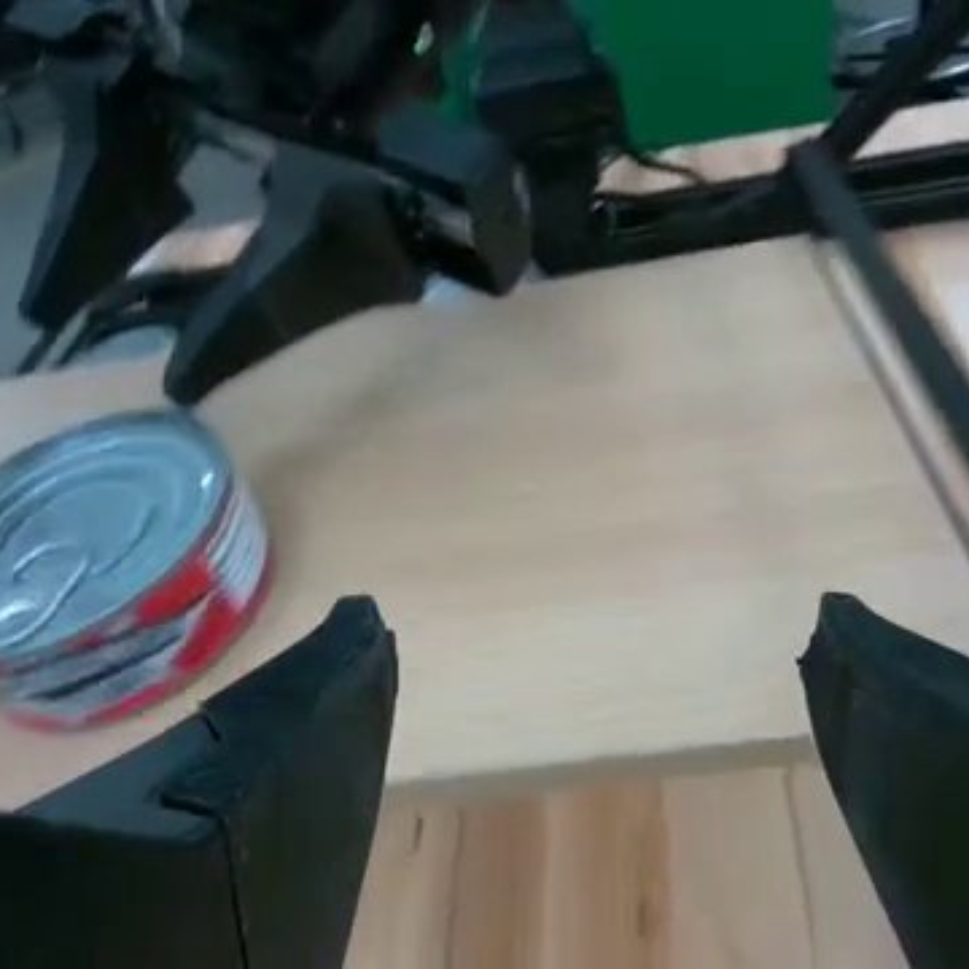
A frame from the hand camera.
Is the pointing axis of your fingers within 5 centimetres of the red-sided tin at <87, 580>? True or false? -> false
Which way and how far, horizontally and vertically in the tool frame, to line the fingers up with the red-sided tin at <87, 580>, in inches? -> left 4.3 inches / down 1.3 inches
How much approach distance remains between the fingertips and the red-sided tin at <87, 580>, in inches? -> 3.4 inches
